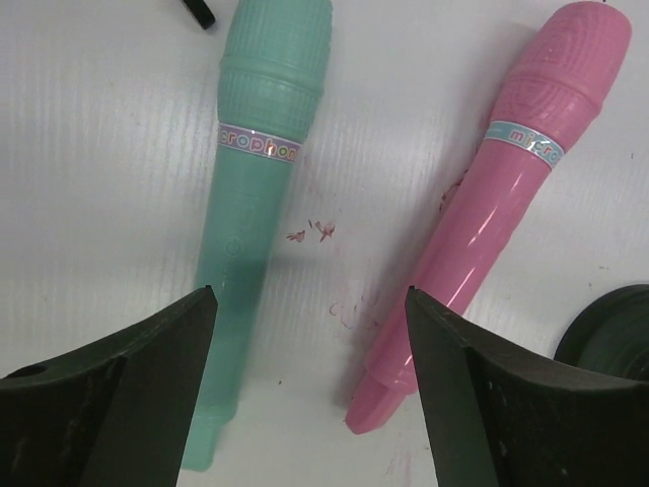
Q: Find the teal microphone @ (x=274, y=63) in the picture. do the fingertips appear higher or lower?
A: lower
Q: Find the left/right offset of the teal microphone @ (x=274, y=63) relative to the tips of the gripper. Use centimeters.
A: 1.4 centimeters left
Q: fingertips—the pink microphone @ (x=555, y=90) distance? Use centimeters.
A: 14.1 centimeters
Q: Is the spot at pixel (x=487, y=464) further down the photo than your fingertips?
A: yes
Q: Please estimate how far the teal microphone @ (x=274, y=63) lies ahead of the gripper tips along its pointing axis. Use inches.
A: 2.9 inches
